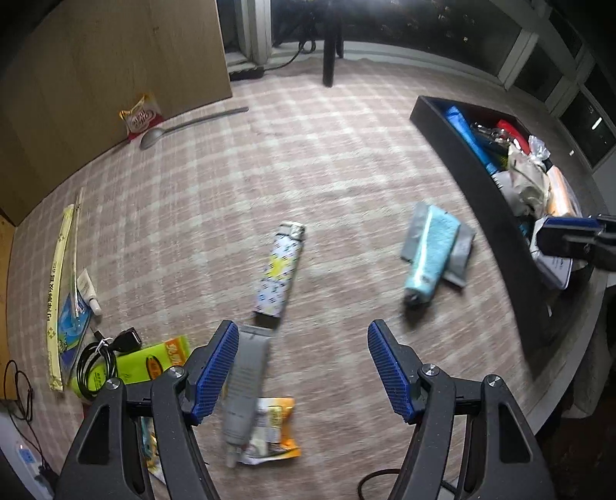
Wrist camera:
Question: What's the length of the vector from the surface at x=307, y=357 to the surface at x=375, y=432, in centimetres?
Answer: About 9 centimetres apart.

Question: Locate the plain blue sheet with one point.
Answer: I can't see the plain blue sheet here.

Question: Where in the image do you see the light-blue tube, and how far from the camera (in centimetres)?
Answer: x=431, y=254, 18 centimetres

